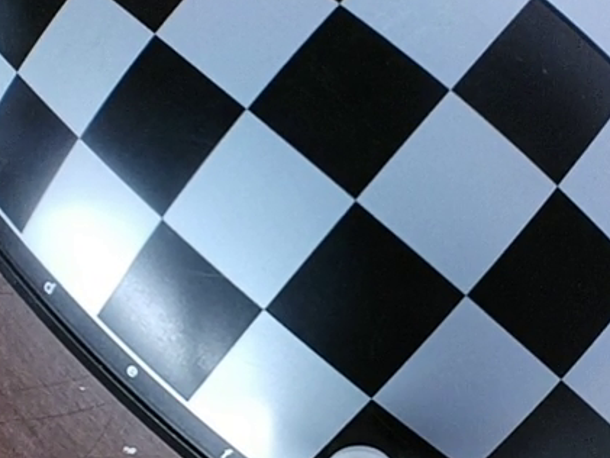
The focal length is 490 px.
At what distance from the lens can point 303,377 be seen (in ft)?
0.353

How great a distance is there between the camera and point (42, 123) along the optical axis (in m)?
0.116

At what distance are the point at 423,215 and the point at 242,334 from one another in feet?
0.158

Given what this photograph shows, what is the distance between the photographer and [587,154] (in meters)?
0.095

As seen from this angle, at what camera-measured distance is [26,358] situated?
140 mm

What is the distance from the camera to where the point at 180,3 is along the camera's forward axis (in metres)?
0.108

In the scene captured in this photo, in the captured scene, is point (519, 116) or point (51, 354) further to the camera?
point (51, 354)

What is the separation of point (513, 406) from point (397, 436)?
0.028 m

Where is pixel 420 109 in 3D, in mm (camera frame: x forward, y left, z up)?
(101, -24, 26)

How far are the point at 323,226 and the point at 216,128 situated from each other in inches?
1.29

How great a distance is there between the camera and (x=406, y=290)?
4.06 inches

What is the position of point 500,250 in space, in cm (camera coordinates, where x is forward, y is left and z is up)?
(9.9, -4.2, -0.4)

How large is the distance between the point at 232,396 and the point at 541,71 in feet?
0.336

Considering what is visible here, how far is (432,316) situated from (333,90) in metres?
0.053

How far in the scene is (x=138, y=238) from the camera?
0.369 feet

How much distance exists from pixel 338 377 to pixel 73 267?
0.233ft

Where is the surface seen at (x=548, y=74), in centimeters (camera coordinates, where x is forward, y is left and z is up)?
(9.6, -5.3, 3.5)

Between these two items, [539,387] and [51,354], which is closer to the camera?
[539,387]

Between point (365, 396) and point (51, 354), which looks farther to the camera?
point (51, 354)

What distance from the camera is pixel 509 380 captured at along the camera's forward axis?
10.0 cm

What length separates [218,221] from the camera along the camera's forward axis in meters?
0.109
